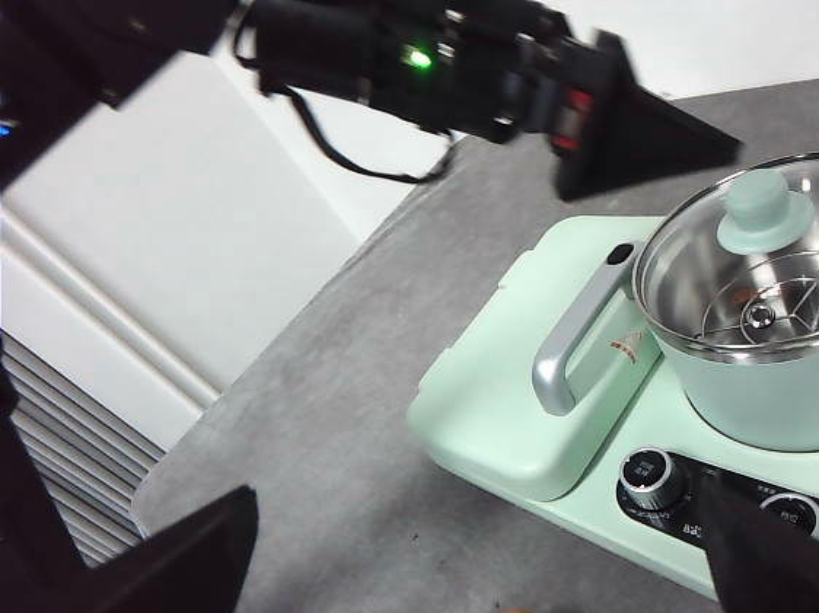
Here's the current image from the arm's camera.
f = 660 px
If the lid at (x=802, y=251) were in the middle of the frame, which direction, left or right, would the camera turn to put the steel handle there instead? left
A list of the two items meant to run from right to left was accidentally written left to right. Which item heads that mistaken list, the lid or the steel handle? the steel handle
